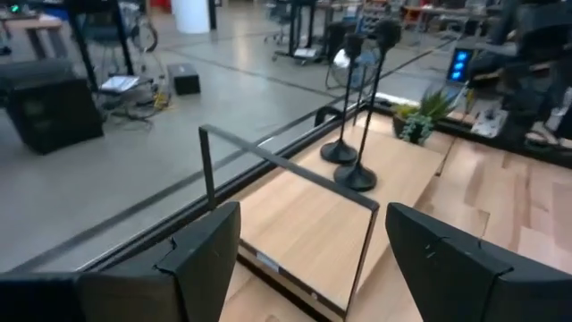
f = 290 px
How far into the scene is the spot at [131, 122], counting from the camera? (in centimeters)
234.4 centimeters
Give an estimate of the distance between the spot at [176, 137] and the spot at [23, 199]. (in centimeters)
94.1 centimeters
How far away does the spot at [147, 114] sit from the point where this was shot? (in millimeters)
2461 millimeters
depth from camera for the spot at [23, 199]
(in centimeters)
158.4 centimeters
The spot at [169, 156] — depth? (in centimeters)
194.4 centimeters
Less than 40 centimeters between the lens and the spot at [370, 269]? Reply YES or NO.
YES
